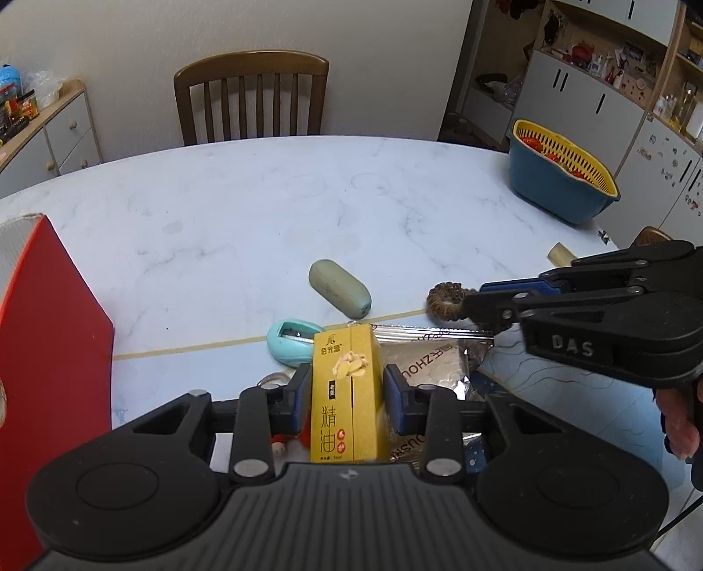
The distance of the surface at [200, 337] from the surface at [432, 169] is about 0.339m.
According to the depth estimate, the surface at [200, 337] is 0.209m from the camera.
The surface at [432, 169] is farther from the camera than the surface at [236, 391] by 0.206m.
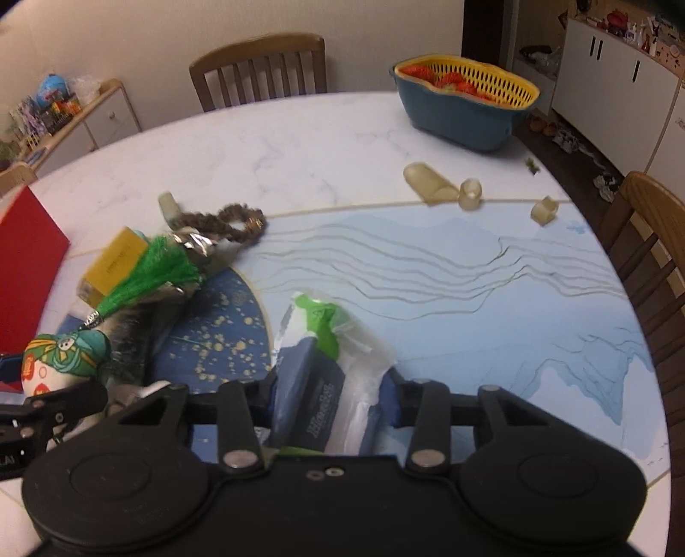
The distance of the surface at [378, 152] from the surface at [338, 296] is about 0.196m.
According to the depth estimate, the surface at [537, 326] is 0.201m from the camera.
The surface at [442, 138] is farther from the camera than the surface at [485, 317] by 0.136m.
